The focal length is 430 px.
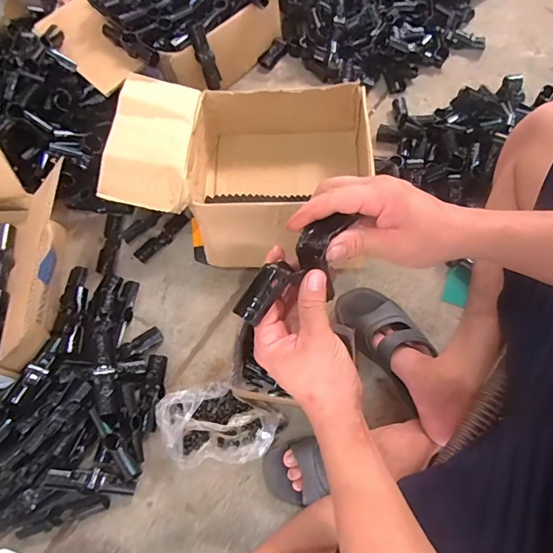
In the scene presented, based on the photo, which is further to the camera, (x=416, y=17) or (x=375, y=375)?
(x=416, y=17)

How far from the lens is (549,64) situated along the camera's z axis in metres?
1.00

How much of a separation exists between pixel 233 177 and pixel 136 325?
1.176ft

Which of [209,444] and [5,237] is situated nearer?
[209,444]

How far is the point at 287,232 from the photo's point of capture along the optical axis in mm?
775

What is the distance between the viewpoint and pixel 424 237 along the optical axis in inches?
13.66

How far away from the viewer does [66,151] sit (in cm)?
87.9

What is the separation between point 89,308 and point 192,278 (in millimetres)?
188

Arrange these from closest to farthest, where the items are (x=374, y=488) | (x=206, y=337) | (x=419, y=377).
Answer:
(x=374, y=488) → (x=419, y=377) → (x=206, y=337)

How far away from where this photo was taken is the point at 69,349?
0.79m

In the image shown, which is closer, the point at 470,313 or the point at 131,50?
the point at 470,313

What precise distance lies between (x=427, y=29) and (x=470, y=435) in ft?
3.08

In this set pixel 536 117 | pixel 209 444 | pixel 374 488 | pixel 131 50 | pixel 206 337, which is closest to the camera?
pixel 374 488

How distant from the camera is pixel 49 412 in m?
0.74

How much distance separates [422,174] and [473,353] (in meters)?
0.42

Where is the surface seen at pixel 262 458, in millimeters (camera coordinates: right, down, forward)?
(-20, 300, 696)

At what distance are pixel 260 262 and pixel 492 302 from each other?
0.43 metres

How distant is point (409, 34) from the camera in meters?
0.99

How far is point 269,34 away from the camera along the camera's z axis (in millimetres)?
1082

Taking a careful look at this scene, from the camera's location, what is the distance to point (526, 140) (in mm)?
508

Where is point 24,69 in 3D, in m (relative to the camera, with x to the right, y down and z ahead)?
(-0.482, -0.400, 0.923)

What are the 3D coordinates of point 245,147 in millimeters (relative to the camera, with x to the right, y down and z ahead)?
(-63, -291, 1004)

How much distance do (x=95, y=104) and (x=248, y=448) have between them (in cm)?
79.7
